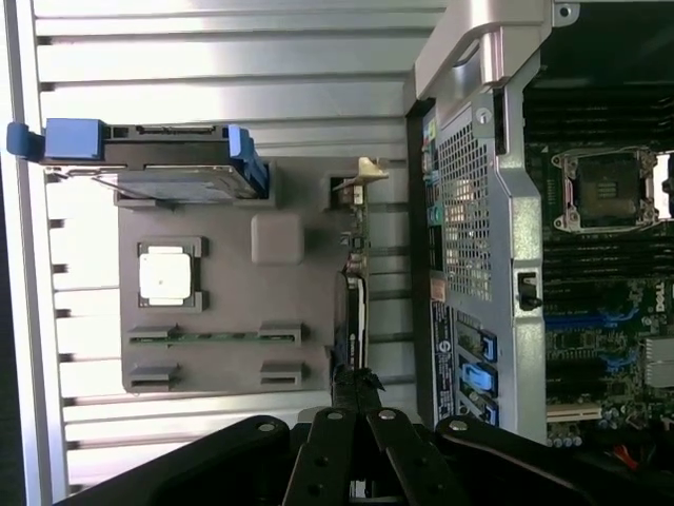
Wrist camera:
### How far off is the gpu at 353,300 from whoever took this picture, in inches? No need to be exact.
12in

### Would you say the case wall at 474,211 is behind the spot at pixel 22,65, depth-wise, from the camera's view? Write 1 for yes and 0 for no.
0

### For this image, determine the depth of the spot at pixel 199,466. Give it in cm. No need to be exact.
8cm

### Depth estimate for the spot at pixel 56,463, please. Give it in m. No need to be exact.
0.37m

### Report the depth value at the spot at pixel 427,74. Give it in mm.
295mm

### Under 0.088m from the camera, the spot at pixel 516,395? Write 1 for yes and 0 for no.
0

